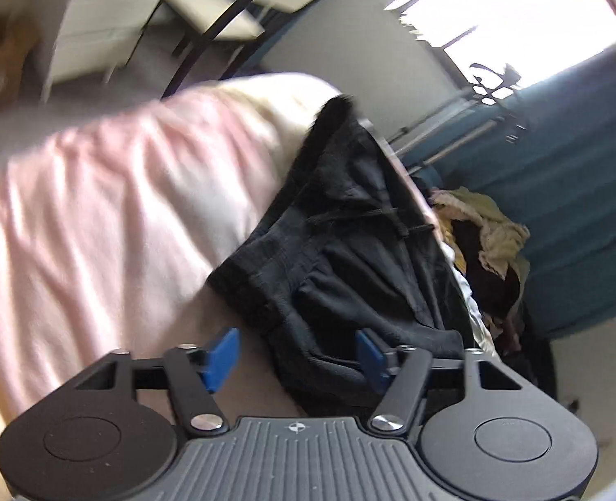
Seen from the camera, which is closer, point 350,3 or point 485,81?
point 485,81

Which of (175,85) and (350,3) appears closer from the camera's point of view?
(175,85)

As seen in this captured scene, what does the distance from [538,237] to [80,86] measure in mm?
2220

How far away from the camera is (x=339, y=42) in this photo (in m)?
1.375

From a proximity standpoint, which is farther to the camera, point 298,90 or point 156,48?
point 156,48

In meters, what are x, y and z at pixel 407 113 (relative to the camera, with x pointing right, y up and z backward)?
(0.520, 0.717, -1.444)

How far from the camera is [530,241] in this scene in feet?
4.651

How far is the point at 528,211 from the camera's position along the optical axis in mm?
1352

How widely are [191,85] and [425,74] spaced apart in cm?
112.5

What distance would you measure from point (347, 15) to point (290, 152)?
152.7 centimetres

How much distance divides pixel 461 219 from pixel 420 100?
64.8cm

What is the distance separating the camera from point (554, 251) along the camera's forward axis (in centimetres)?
136.4

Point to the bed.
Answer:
(96, 215)

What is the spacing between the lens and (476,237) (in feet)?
4.086

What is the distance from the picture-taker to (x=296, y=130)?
31.4 centimetres

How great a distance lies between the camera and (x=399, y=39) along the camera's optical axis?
1.262 m

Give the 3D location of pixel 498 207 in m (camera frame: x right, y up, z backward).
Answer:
(1.029, 0.239, -1.424)

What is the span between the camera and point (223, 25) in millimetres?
748
